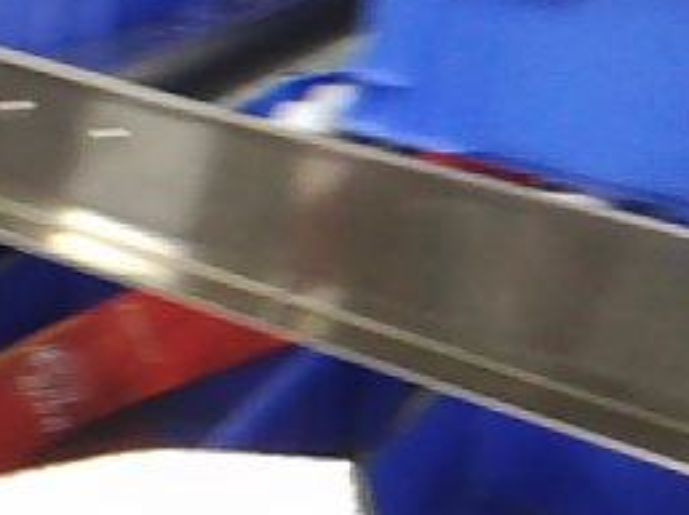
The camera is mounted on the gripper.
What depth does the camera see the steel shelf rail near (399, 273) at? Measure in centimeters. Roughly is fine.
57 centimeters.

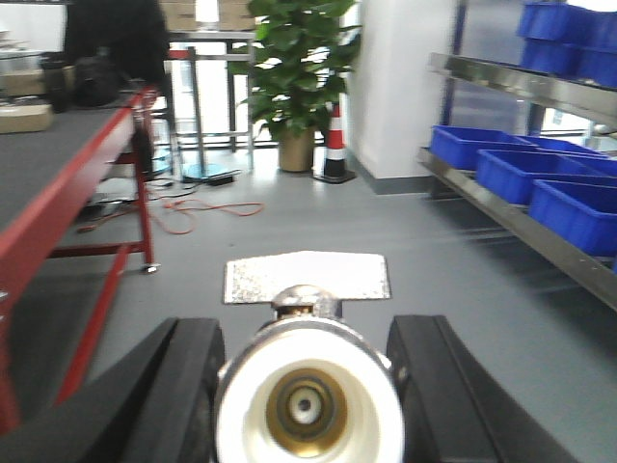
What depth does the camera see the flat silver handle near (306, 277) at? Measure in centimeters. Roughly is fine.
26 centimeters.

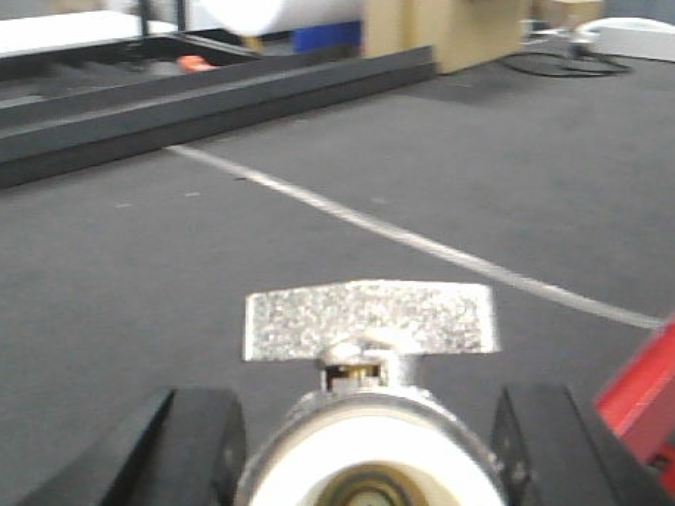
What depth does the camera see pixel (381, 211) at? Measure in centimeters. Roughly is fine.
98 centimeters.

